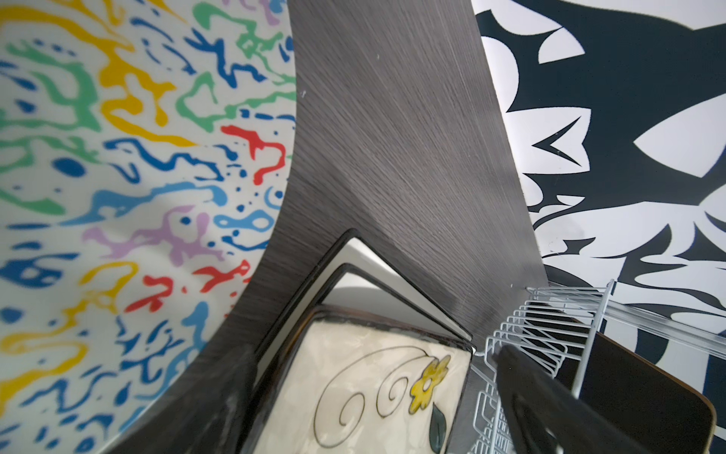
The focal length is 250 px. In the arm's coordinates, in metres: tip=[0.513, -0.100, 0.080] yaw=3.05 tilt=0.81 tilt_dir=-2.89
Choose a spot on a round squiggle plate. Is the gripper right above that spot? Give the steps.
Round squiggle plate: at (147, 92)
Going straight down, the gripper lands at: (334, 335)
Offset right in the picture: about -0.045 m
Offset up in the picture: about 0.088 m
Picture right, in the arm's axes = (cos(yaw), sin(yaw)) = (cos(3.05), sin(3.05)) = (-0.996, 0.091)
Picture up, in the arm's axes = (-sin(yaw), cos(yaw)) = (-0.091, -0.996)
Move = offset right * picture right + offset up * picture up = -0.045 * (-0.996, 0.091) + 0.088 * (-0.091, -0.996) = (0.037, -0.092) m
Target = tip + move = (0.513, -0.100) + (0.037, -0.092) = (0.550, -0.192) m
Distance to move = sqrt(0.037^2 + (-0.092)^2) = 0.099 m
Lined up (within 0.02 m)? 0.099 >= 0.02, so no
